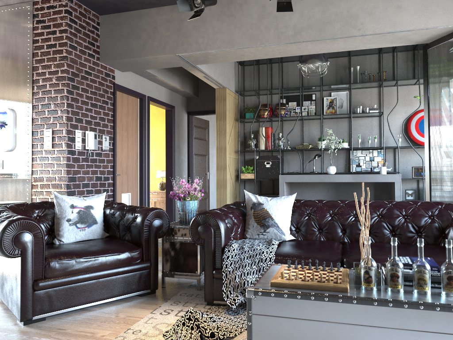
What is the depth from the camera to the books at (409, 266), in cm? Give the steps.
Edge pixels: (398, 257), (440, 275)
Actual size parallel to the image plane ≈ 26.8 cm
Size in the image = √((440 - 398)² + (275 - 257)²) = 46 px
Focal length ≈ 390 px
Distance from the camera = focal length · actual size / size in the image = 390 · 26.8 / 46 = 227.2 cm
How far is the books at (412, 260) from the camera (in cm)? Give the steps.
Edge pixels: (387, 260), (437, 264)
Actual size parallel to the image plane ≈ 29.5 cm
Size in the image = √((437 - 387)² + (264 - 260)²) = 50 px
Distance from the camera = focal length · actual size / size in the image = 390 · 29.5 / 50 = 230.1 cm
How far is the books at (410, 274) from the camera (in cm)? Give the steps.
Edge pixels: (383, 273), (440, 279)
Actual size parallel to the image plane ≈ 34.3 cm
Size in the image = √((440 - 383)² + (279 - 273)²) = 57 px
Distance from the camera = focal length · actual size / size in the image = 390 · 34.3 / 57 = 234.7 cm
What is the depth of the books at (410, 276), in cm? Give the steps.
Edge pixels: (383, 276), (440, 277)
Actual size parallel to the image plane ≈ 34.1 cm
Size in the image = √((440 - 383)² + (277 - 276)²) = 57 px
Distance from the camera = focal length · actual size / size in the image = 390 · 34.1 / 57 = 233.3 cm
